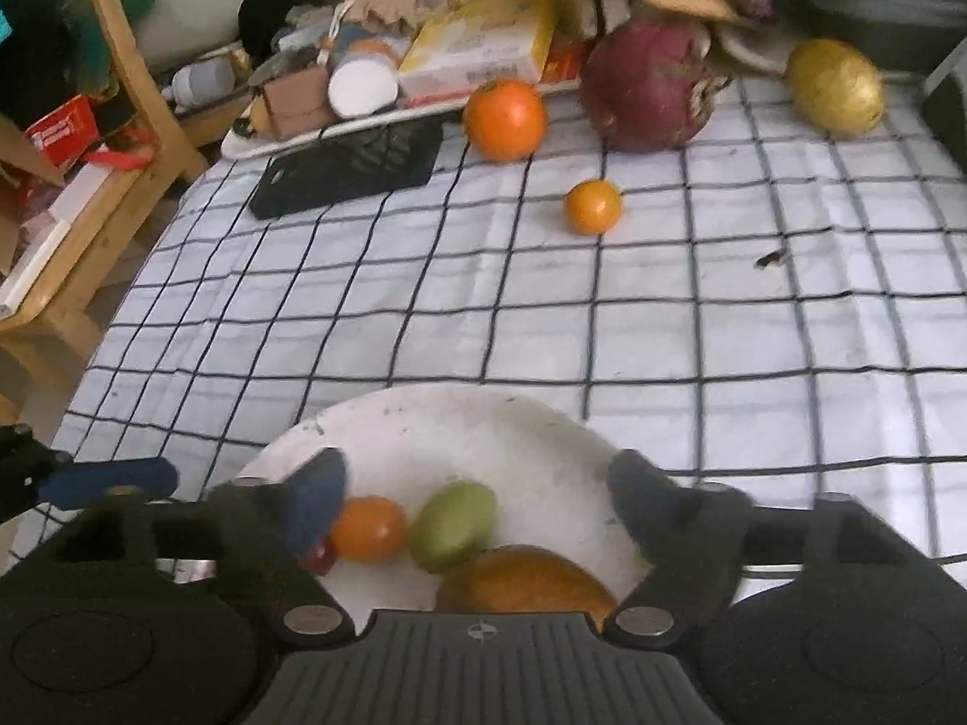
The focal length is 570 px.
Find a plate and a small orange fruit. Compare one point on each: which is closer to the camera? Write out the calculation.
Plate: pixel (405, 442), depth ≈ 22.0 cm
Small orange fruit: pixel (506, 112), depth ≈ 31.0 cm
Compare the depths: 22.0 < 31.0
Closer: plate
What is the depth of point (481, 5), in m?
0.419
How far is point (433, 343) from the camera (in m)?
0.271
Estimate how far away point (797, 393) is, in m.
0.196
